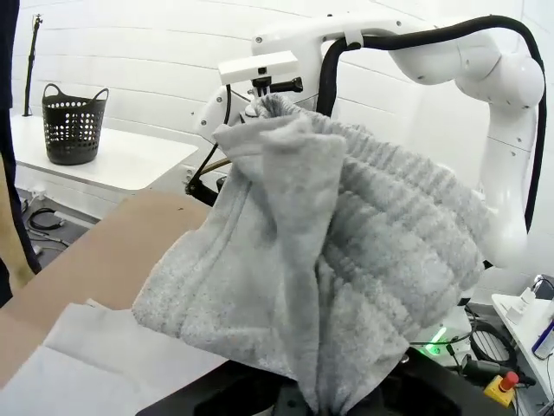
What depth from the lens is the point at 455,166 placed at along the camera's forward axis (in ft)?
5.559

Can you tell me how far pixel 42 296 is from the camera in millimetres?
380

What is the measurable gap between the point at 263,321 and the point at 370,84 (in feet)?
5.813

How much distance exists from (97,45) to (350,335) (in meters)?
2.093

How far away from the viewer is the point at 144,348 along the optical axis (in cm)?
37.1

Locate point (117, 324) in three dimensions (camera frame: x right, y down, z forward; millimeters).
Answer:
(-229, 162, 392)

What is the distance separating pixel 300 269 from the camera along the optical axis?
0.082m

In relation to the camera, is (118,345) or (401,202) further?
(118,345)

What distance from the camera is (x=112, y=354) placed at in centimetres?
34.4

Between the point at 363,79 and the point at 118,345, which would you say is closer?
the point at 118,345

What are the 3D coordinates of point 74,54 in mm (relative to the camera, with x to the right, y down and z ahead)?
(-1288, -1010, 1522)

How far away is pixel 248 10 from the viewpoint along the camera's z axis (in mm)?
1437

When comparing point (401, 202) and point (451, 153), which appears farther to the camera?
point (451, 153)

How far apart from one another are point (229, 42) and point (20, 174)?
1.790 meters

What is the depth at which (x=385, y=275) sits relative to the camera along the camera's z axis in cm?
7.8

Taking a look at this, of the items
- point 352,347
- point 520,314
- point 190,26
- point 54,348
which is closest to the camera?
point 352,347

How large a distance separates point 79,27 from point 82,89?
42.9 cm

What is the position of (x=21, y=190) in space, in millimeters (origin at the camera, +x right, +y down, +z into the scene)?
(-1939, -167, 1809)

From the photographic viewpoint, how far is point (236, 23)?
1466mm

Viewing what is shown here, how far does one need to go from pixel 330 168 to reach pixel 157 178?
0.904 m

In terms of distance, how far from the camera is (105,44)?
150.0 centimetres

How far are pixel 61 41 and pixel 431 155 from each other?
8.114 ft

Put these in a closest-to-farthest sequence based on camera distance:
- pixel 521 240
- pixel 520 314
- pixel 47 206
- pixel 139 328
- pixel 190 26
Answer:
1. pixel 139 328
2. pixel 521 240
3. pixel 520 314
4. pixel 190 26
5. pixel 47 206
